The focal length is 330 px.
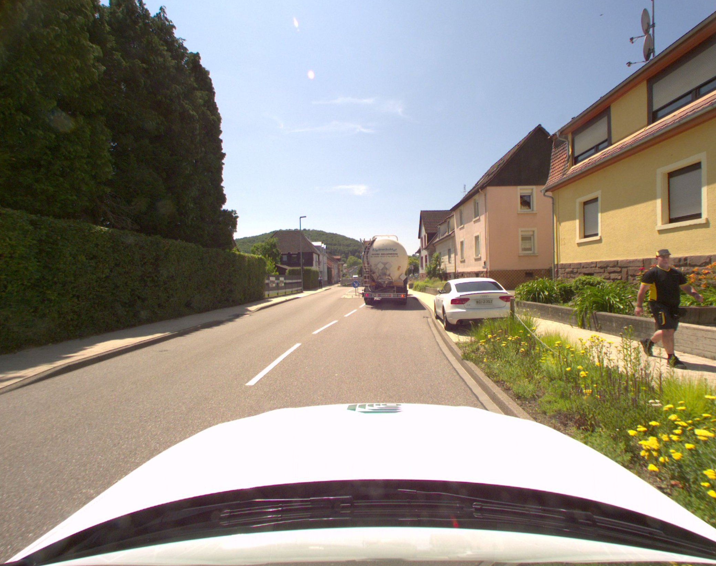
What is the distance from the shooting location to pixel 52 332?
771 centimetres

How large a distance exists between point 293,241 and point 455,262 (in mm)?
43311

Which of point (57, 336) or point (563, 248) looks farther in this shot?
point (563, 248)

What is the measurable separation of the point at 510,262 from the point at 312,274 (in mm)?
26333

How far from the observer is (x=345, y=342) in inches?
317

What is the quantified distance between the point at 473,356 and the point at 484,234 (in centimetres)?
1893

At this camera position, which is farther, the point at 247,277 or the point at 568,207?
the point at 247,277

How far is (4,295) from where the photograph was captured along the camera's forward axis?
21.6ft

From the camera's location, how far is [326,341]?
8.11 metres

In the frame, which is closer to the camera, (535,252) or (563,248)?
(563,248)

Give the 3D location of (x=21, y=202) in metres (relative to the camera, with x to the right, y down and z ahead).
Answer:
(-7.95, -1.90, 8.17)

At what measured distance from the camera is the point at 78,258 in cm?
813

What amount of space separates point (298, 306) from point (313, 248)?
171ft

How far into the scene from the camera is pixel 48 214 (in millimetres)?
8467

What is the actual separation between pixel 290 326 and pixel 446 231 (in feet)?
95.8

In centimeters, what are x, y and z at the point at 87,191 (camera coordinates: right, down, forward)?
(-755, -254, 959)

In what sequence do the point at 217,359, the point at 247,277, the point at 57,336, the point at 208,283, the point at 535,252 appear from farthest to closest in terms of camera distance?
the point at 535,252 → the point at 247,277 → the point at 208,283 → the point at 57,336 → the point at 217,359

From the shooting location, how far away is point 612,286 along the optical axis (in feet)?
26.1

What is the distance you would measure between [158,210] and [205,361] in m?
8.19

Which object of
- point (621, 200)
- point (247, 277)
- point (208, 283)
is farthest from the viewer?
point (247, 277)

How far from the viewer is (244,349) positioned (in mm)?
7428

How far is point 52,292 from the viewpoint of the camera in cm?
757

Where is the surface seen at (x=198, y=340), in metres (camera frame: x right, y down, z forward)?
(-4.01, 1.42, 8.61)
